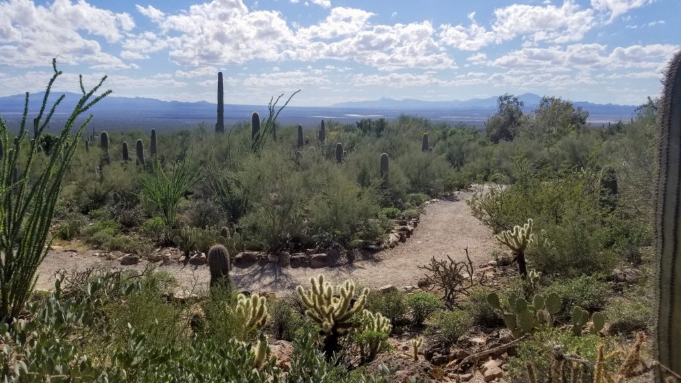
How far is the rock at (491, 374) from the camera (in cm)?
452.3
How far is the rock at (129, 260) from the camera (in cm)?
961.7
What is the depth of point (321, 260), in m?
9.60
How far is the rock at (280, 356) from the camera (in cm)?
489.1
